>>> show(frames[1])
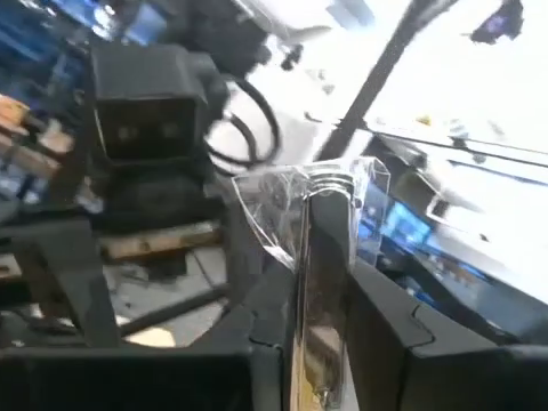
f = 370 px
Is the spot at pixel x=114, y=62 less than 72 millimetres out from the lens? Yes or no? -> No.
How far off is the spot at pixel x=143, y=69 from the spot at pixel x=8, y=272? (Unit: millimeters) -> Approximately 109 millimetres.
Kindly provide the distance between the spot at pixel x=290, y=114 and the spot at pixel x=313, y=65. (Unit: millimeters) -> Approximately 643 millimetres.
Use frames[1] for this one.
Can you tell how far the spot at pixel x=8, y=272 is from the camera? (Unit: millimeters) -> Approximately 167 millimetres.
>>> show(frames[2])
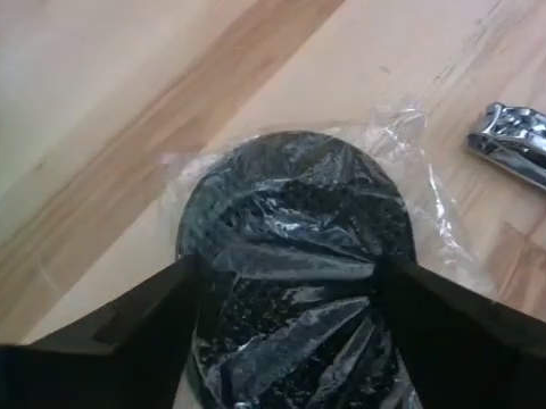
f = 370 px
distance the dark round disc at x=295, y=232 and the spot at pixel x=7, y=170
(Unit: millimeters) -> Approximately 100 millimetres.
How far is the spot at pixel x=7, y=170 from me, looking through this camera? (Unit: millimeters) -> Approximately 121 millimetres.
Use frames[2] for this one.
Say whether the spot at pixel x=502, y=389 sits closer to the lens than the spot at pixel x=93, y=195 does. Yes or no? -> Yes.
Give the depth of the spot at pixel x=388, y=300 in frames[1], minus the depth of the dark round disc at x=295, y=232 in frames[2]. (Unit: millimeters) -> -25 millimetres.
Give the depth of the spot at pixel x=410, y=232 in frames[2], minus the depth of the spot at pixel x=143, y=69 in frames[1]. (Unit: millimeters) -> -67 millimetres.
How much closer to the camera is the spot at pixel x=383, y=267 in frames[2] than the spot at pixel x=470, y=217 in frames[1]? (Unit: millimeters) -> 4474 millimetres.
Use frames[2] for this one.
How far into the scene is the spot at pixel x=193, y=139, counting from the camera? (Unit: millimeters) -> Approximately 122 millimetres.
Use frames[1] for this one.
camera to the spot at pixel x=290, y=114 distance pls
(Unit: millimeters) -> Approximately 4628 millimetres.
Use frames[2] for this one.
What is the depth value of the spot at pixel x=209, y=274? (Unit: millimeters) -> Approximately 97 millimetres.
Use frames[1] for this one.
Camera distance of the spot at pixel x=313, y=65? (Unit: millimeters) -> Approximately 4486 millimetres.
